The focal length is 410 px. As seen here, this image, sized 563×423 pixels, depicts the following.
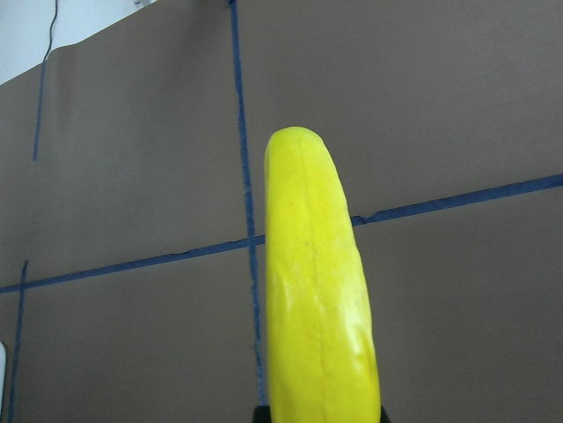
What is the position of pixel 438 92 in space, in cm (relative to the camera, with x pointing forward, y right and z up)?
(39.1, 15.0, 11.3)

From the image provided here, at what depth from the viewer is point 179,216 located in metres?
0.501

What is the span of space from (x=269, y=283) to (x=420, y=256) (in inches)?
10.83

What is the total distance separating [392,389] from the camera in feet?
1.146

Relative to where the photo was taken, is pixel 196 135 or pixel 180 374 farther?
pixel 196 135

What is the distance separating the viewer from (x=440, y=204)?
367 millimetres

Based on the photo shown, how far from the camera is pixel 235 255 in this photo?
0.452 metres

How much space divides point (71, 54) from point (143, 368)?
1.762 ft

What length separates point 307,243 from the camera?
0.119 meters

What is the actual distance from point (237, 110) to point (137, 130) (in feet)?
0.541

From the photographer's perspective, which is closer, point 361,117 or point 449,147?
point 449,147

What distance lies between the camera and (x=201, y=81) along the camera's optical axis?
53.7 centimetres

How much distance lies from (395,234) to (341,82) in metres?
0.178

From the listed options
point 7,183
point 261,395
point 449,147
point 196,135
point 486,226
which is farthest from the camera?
point 7,183

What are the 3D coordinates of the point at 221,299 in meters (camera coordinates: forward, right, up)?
(0.447, -0.067, -0.098)

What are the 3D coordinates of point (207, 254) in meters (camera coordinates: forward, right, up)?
(0.469, -0.087, -0.051)

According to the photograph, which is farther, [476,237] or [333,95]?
[333,95]

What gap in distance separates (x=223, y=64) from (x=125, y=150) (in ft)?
0.607

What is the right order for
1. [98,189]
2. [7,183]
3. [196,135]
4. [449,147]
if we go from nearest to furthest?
[449,147]
[196,135]
[98,189]
[7,183]

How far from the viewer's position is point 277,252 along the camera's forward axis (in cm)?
12.2

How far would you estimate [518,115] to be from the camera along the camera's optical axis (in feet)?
1.163

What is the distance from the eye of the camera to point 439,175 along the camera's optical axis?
37.2 centimetres

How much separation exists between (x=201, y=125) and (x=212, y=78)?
0.065m
